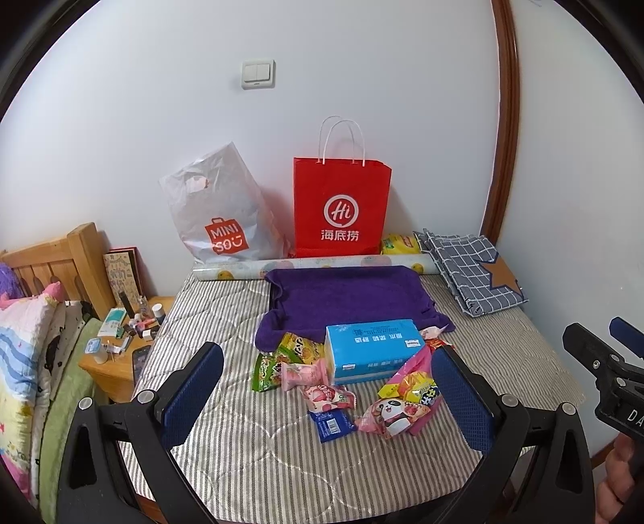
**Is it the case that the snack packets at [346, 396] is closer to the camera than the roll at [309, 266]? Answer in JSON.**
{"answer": true}

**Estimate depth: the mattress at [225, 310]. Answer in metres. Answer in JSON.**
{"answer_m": 0.495}

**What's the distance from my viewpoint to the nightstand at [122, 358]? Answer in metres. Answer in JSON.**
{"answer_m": 0.509}

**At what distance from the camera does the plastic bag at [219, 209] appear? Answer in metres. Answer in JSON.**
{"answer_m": 0.497}

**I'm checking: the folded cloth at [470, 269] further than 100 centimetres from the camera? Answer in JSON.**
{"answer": false}

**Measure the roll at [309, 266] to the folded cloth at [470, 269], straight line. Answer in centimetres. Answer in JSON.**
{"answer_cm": 44.7}

